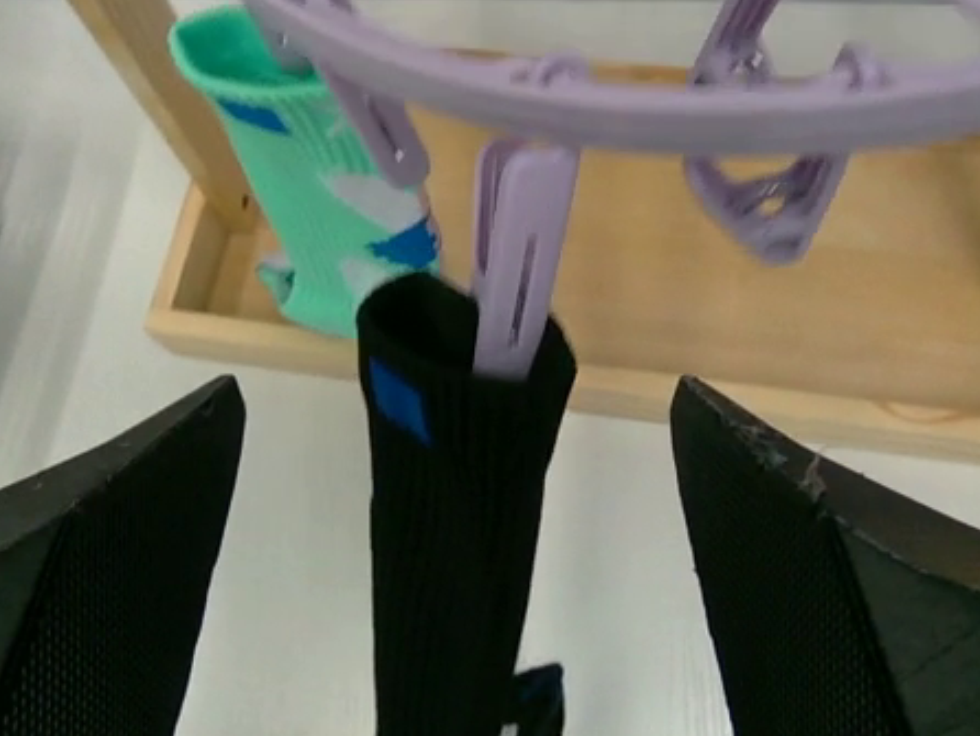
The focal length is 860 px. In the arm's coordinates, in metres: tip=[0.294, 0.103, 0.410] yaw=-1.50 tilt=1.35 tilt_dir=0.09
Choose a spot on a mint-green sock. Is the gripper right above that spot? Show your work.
Mint-green sock: pixel (350, 229)
Where the gripper would land: (512, 618)
Offset right in the image ≈ -0.053 m
Offset up in the image ≈ 0.116 m
Image right, in the arm's axes = (cos(yaw), sin(yaw)) = (cos(-1.50), sin(-1.50)) = (0.071, -0.997)
Image up, in the arm's axes = (-sin(yaw), cos(yaw)) = (0.997, 0.071)
Move = offset right × image right + offset up × image up = -0.053 × (0.071, -0.997) + 0.116 × (0.997, 0.071) = (0.112, 0.061) m
Target = tip + move = (0.294, 0.103) + (0.112, 0.061) = (0.406, 0.164) m
Length of the move = √(0.112² + 0.061²) = 0.128 m
Lined up (within 0.02 m)? 0.128 ≥ 0.02, so no
